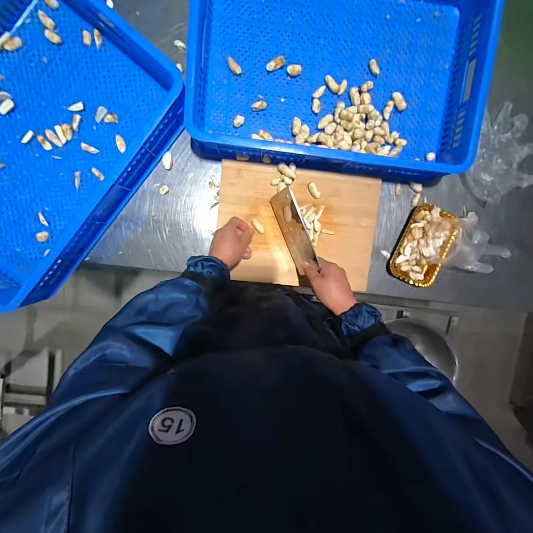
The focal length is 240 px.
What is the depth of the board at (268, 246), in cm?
57.7
